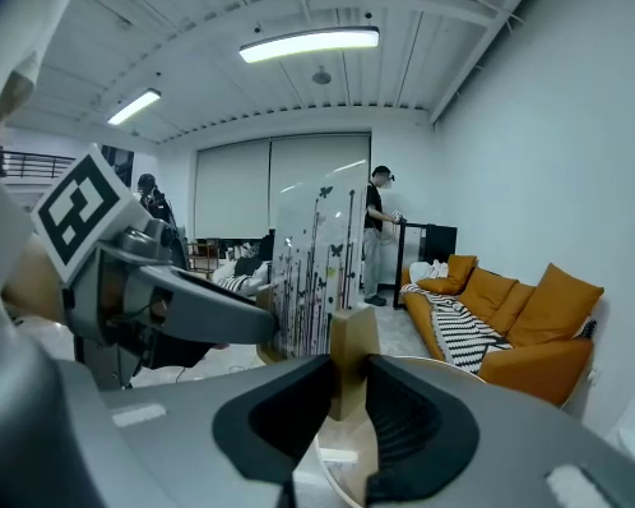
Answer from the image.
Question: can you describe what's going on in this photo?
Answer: a robot gripper with dark fingertips is holding a tan block in a white-walled room, with another gripper arm on the left and a clear panel decorated with flowers and butterflies in front. an orange couch with a black and white throw sits along the right wall. someone in a black top and cap is standing further back.

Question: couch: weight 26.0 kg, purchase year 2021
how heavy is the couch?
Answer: 26.0 kg

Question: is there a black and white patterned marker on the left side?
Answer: yes, on a white tag

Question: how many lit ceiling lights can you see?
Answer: there are two lit ceiling lights.

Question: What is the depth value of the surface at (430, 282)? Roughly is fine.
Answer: Roughly 1.5 meters.

